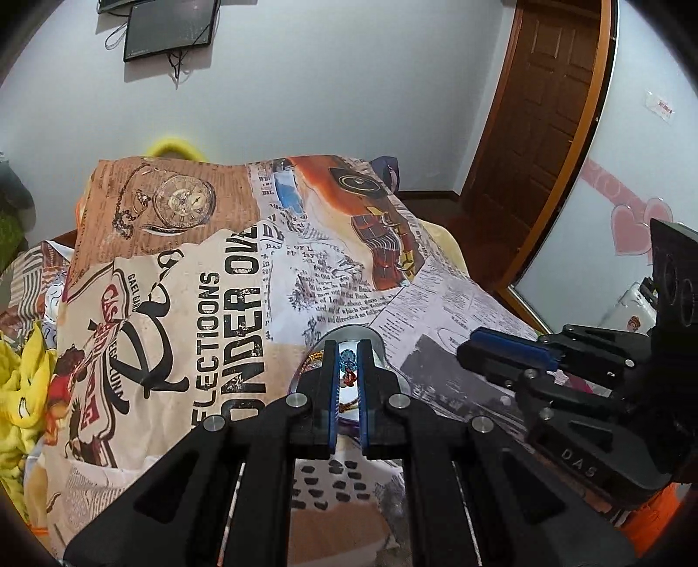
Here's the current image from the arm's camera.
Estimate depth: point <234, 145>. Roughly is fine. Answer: 1.09 m
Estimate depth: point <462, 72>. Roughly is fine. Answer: 1.30 m
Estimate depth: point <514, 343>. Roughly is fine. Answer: 0.13 m
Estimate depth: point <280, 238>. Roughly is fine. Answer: 0.35 m
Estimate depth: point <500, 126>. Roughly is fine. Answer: 1.50 m
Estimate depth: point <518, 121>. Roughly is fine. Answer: 1.36 m
